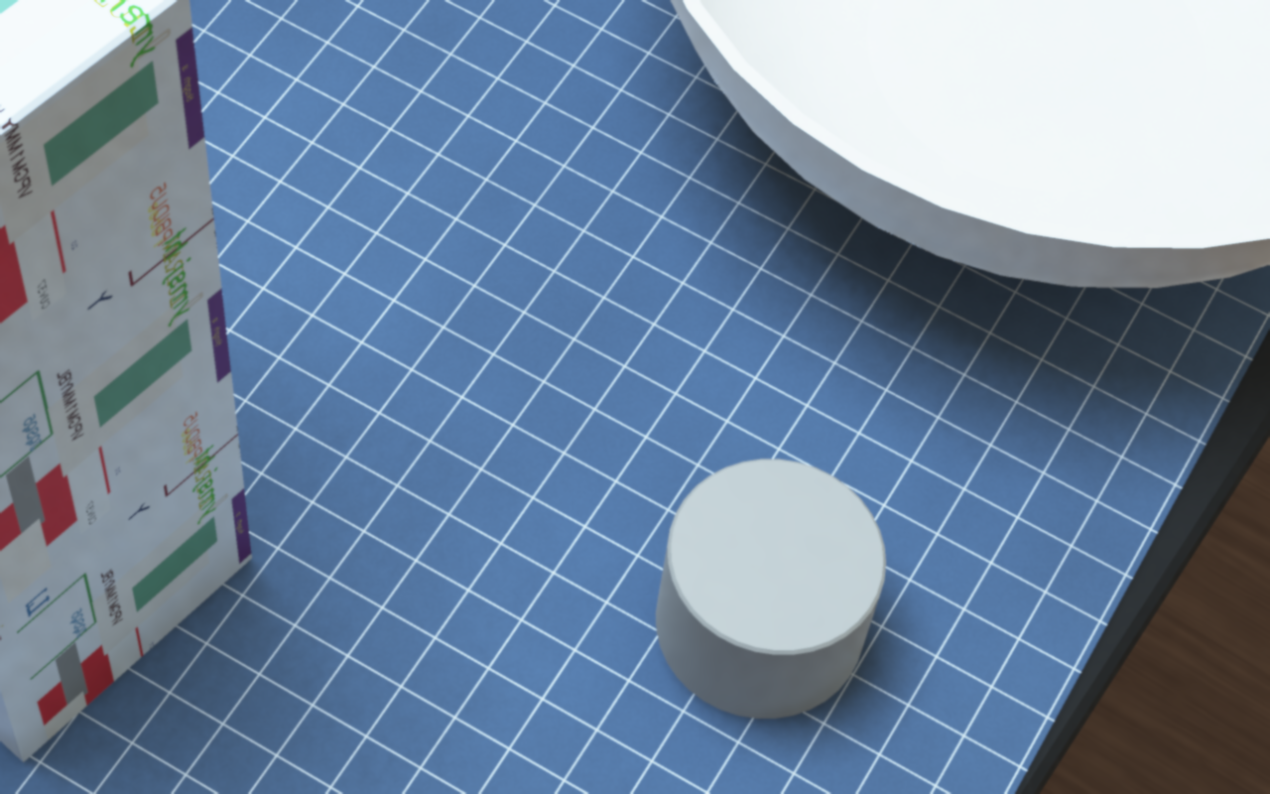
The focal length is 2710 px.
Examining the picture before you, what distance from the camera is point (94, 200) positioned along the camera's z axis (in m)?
0.40

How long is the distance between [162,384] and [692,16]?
0.14m

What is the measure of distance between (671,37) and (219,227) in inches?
4.40

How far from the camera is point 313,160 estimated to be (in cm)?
58.6

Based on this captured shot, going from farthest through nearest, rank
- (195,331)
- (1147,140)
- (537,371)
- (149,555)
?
(1147,140), (537,371), (149,555), (195,331)

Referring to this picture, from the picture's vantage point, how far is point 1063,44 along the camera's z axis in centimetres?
61.2

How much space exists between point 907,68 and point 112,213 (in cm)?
24.6

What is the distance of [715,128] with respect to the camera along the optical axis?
1.962 feet

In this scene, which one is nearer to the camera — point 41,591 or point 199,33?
point 41,591

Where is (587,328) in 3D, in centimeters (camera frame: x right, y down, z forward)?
(-1.0, -1.4, 56.9)

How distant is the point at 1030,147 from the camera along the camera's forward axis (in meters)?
0.60

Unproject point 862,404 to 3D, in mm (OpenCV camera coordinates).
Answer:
(47, 2, 565)

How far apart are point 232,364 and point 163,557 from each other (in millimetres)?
68

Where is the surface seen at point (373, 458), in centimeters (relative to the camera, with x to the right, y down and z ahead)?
(-5.3, 1.2, 55.0)

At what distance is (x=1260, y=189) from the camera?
58.4 cm

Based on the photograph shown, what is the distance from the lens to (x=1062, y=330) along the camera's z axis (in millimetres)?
577

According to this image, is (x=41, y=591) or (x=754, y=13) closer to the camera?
(x=41, y=591)

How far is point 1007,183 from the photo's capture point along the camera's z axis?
0.59 m

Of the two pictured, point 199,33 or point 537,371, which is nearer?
point 537,371

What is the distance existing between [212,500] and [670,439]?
10.2 centimetres

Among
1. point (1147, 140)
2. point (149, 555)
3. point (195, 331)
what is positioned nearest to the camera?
point (195, 331)

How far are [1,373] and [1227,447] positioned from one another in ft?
0.89

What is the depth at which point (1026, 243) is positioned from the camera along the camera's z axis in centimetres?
51.3
